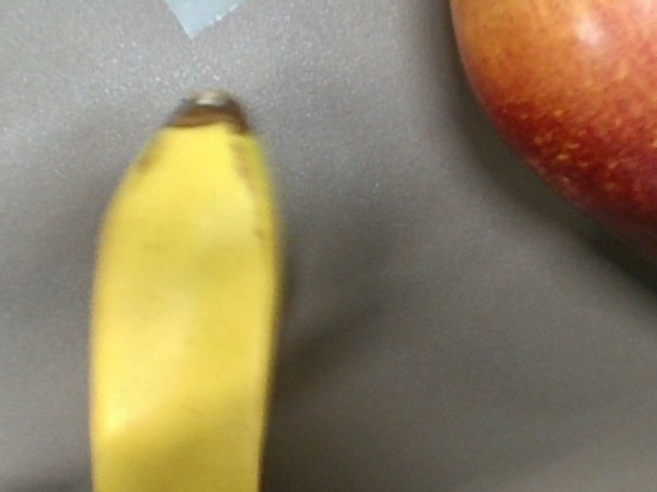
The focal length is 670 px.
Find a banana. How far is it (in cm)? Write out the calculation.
Position in the image: (187, 276)
Opposite edges: (92, 387), (268, 394)
Apparent size = sqrt((268 - 92)^2 + (394 - 387)^2) = 176 px
Real size: about 3.2 cm
Depth = focal length * real size / apparent size = 670 * 3.2 / 176 = 12.2 cm
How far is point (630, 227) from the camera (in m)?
0.119
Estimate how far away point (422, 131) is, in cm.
14.5
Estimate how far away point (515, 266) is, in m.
0.152
